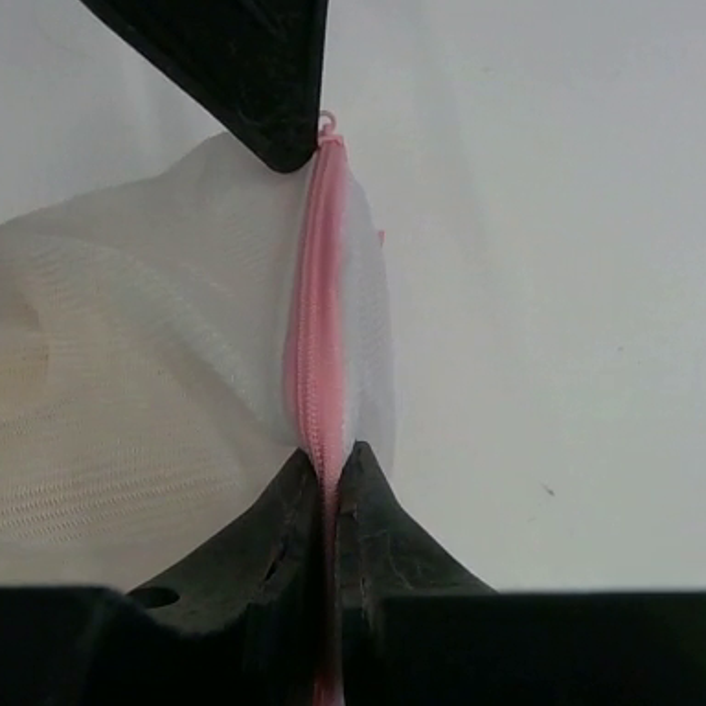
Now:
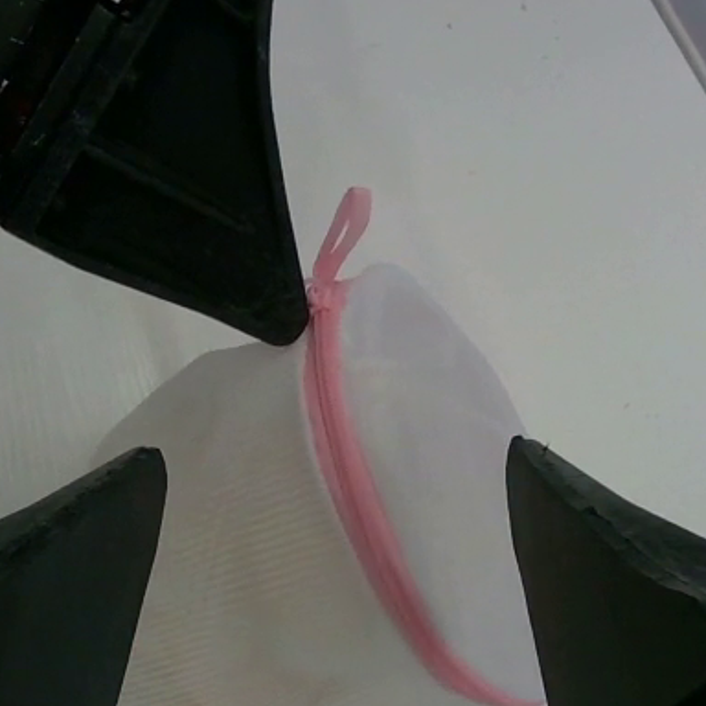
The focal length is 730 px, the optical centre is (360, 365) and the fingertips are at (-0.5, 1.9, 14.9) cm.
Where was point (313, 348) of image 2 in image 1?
[316, 179]
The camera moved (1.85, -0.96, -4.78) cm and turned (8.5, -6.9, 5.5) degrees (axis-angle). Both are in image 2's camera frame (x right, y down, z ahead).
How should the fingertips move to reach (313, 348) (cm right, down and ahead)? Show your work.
Same point in image 1: (316, 179)
Lens distortion: small
Without the rotation = (316, 179) rotated by (-8.5, 6.9, -5.5) degrees = (392, 292)
Disparity in x = 392 − 313 = 79 px
Pixels from centre = 392 − 360 = 32 px
Depth = (focal length × move right − pixels from centre × move ahead) / disparity = (730 × 1.85 − 32 × (-4.78)) / 79 = (1350.5 − (-152.96)) / 79 = 1503.46 / 79 = 19.0 cm
Right of the camera = (x − centre x) × depth / focal length = (313 − 360) × 19.0 / 730 = -1.2 cm
Down from the camera = (y − centre y) × depth / focal length = (348 − 365) × 19.0 / 730 = -0.4 cm
From the fingertips = (right, down, depth) − fingertips = (-1.2, -0.4, 19.0) − (-0.5, 1.9, 14.9) = (-0.7, -2.3, 4.1) cm
Would the fingertips close on that exact spot? no
